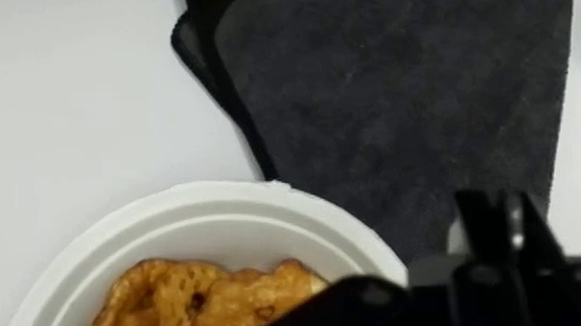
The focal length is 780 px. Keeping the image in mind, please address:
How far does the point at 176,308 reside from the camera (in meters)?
0.295

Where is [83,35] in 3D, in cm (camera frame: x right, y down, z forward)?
(-10.2, -6.4, 39.6)

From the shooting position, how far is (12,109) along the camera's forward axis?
15.00 inches

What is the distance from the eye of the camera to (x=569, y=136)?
0.363m

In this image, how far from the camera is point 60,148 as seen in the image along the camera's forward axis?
372 mm

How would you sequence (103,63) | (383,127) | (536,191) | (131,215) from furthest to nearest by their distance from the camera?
(103,63)
(383,127)
(536,191)
(131,215)

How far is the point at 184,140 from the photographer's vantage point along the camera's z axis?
0.371 meters

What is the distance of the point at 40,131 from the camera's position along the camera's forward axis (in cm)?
37.6

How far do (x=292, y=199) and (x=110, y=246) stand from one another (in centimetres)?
6.9

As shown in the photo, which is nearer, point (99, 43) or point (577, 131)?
point (577, 131)

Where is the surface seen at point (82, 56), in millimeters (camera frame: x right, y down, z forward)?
(-102, -52, 392)

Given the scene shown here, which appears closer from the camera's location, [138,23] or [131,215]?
[131,215]

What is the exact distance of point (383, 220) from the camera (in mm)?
343

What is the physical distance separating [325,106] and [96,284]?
0.438 ft

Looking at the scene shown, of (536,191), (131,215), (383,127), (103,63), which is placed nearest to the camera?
(131,215)

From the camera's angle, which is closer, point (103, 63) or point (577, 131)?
point (577, 131)

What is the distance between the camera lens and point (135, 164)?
36.7cm

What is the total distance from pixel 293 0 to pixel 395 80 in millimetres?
66

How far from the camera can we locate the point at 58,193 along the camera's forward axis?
14.29 inches

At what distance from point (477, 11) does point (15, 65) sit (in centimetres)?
22.8

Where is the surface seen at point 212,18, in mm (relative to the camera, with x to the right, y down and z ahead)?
(-37, -71, 384)

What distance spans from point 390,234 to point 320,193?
36 millimetres
